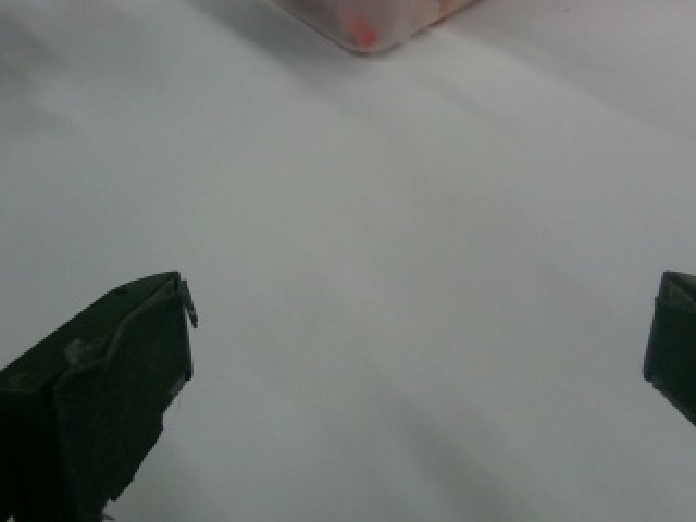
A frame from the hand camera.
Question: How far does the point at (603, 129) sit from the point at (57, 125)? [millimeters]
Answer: 292 mm

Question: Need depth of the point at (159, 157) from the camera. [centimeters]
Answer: 24.5 cm

